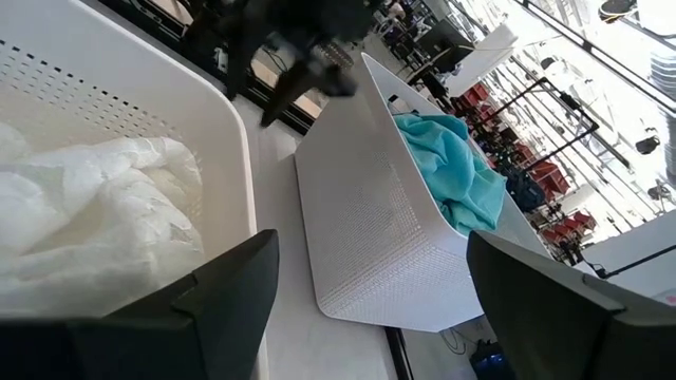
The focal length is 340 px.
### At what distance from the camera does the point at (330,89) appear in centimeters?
Roughly 38.0 cm.

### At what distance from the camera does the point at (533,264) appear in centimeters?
Roughly 7.7 cm.

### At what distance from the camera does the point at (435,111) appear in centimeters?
Roughly 67.5 cm.

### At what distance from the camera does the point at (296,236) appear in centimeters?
Roughly 49.9 cm.

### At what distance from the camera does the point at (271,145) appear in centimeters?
Roughly 58.3 cm.

